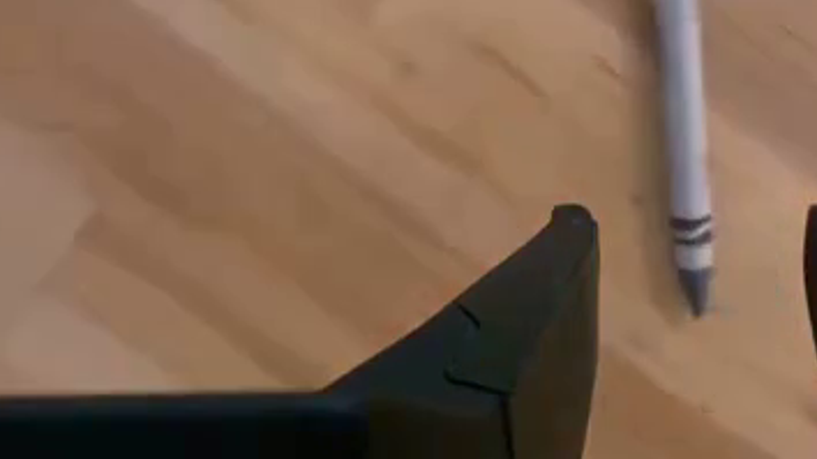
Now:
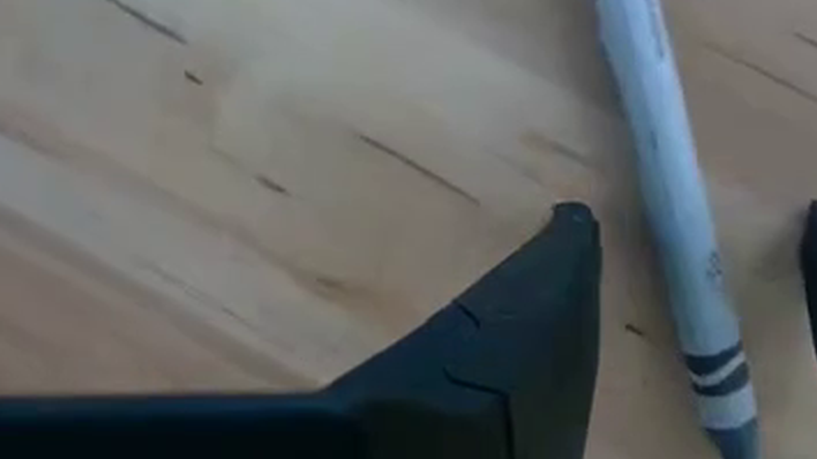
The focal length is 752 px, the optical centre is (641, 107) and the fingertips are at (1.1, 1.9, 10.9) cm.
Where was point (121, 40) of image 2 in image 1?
out of view
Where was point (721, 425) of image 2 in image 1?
[689, 267]
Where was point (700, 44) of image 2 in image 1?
[715, 15]
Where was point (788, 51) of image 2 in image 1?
[767, 30]
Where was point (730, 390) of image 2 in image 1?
[700, 243]
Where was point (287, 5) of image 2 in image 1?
out of view
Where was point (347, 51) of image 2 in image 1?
out of view
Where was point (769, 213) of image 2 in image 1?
[740, 136]
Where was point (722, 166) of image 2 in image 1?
[714, 99]
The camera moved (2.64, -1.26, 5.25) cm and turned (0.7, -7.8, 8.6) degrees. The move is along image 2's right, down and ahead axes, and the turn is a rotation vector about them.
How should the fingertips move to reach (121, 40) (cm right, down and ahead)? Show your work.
Match in image 1: out of view, so can't triangulate
Depth ~ 10.8 cm
Right of the camera = (x - centre x) * depth / focal length = (121 - 641) * 10.8 / 752 = -7.5 cm
Down from the camera = (y - centre y) * depth / focal length = (40 - 107) * 10.8 / 752 = -1.0 cm
Offset = (right, down, depth) - fingertips = (-7.5, -1.0, 10.8) - (1.1, 1.9, 10.9) = (-8.6, -2.9, -0.1) cm
Would the fingertips close on that exact spot? no
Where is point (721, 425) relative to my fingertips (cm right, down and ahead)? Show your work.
Match in image 1: (689, 267)
Lens distortion: small
Without the rotation = (689, 267) rotated by (-0.7, 7.8, -8.6) degrees = (818, 263)
Disparity in y = 263 - 425 = -162 px
Pixels from centre = 263 - 107 = 156 px
Depth = (focal length * move down - pixels from centre * move ahead) / disparity = (752 * (-1.26) - 156 * 5.25) / (-162) = (-947.52 - 819) / (-162) = -1766.52 / (-162) = 10.9 cm
Right of the camera = (x - centre x) * depth / focal length = (721 - 641) * 10.9 / 752 = 1.2 cm
Down from the camera = (y - centre y) * depth / focal length = (425 - 107) * 10.9 / 752 = 4.6 cm
Offset = (right, down, depth) - fingertips = (1.2, 4.6, 10.9) - (1.1, 1.9, 10.9) = (0.1, 2.7, 0.0) cm
Would the fingertips close on that exact spot? no
